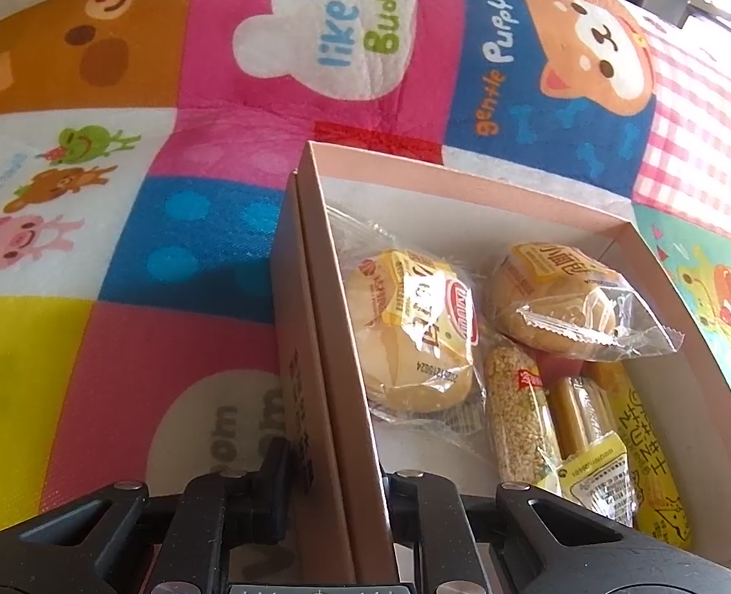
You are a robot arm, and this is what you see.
Which one is farther, camera-wise: point column 87, row 434 or point column 621, row 209?
Point column 621, row 209
What is the distance between the camera and point column 607, row 312? [metres]
0.198 meters
Which one is closer to the lens, point column 398, row 315 or point column 703, row 279, in this image?
Point column 398, row 315
Need to know the nearer one: point column 27, row 363 or point column 155, row 17.
Point column 27, row 363
